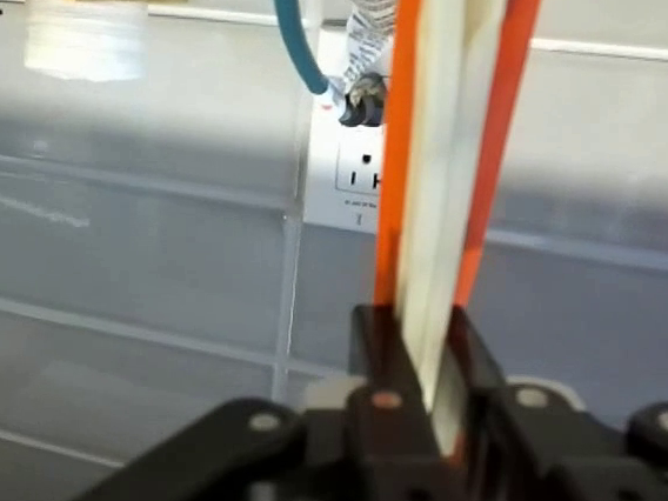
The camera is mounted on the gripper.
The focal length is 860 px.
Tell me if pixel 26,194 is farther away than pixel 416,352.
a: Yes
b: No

a

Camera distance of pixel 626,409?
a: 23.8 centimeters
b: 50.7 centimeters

b

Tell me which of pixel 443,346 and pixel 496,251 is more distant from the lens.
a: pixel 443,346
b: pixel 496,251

b

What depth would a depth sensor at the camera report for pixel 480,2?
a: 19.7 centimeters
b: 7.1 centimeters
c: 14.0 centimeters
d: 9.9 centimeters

c

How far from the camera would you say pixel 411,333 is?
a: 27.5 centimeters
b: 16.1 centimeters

b

